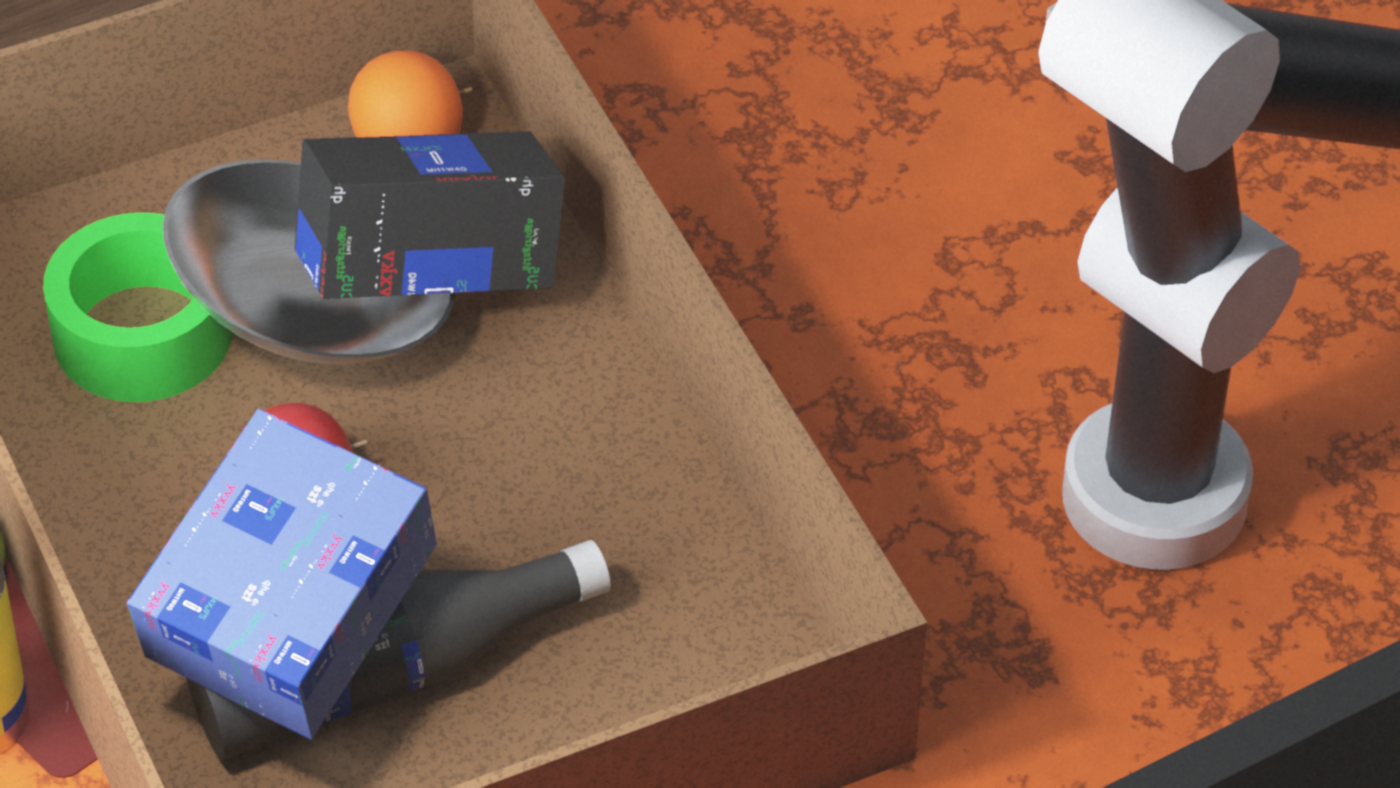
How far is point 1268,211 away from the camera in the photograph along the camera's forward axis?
2479 mm

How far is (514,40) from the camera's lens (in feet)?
8.079

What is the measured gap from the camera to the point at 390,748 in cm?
220.7

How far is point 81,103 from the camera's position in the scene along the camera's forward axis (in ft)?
8.000

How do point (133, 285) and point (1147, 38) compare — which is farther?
point (133, 285)

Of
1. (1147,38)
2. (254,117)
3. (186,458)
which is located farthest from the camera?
(254,117)

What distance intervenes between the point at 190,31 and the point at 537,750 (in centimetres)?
51.4

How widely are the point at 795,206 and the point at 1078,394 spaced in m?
0.220

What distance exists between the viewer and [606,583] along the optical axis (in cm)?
224.1

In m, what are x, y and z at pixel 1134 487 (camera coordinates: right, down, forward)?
(0.242, 0.052, 2.280)

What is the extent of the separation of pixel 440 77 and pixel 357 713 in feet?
1.413

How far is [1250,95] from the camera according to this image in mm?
2010

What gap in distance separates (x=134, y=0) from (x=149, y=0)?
1.3cm

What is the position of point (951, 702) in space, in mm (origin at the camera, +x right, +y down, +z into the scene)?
(137, 168, 2234)

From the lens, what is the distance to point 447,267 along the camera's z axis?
91.88 inches

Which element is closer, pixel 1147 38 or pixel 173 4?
pixel 1147 38

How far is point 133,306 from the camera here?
7.922 feet

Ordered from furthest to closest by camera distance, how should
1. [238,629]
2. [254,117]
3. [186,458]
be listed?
[254,117] > [186,458] > [238,629]

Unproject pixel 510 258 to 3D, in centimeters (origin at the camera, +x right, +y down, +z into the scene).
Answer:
(-10.8, -7.7, 234.5)

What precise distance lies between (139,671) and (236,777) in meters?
0.091

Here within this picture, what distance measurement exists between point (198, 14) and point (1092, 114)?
0.551m

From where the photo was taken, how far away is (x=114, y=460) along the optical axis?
233.7 centimetres
